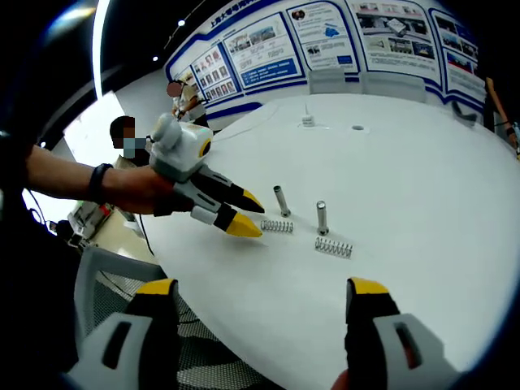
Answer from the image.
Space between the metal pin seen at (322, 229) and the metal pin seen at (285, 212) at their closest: 6 cm
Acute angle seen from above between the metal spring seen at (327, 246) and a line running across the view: 30°
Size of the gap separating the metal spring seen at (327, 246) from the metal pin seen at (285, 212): 7 cm
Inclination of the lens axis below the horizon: 37°
